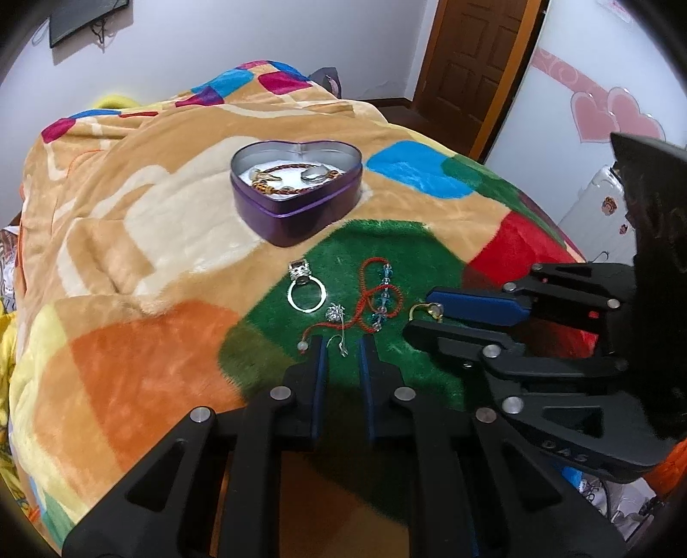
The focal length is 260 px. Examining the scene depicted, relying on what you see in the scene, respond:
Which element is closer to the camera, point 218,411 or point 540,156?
point 218,411

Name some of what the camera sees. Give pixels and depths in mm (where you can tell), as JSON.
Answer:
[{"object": "silver ring", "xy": [306, 293]}, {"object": "purple heart-shaped tin", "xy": [301, 215], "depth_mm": 152}, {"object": "gold ring", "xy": [431, 309]}, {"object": "wooden door", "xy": [472, 65]}, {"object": "silver earring", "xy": [334, 313], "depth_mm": 139}]

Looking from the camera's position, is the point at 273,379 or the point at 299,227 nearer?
the point at 273,379

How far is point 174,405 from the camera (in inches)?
3.09

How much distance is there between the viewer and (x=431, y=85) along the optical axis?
5.105ft

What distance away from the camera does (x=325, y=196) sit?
0.519 ft

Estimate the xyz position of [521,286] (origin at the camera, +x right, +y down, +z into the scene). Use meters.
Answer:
(0.095, 0.005, 0.119)

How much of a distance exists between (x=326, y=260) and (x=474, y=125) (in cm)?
192.0

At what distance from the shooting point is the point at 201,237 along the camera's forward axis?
6.49 inches

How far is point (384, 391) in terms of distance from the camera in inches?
3.20

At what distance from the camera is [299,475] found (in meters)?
0.080

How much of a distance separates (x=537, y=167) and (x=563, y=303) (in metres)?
1.121

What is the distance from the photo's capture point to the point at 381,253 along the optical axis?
0.538 ft

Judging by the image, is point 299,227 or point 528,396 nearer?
point 528,396

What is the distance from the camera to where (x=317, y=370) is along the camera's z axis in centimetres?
9.4

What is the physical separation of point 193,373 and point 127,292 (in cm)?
8.9

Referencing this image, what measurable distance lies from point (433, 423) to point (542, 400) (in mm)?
44

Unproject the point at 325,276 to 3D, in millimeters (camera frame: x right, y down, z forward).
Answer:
(-11, 0, 154)
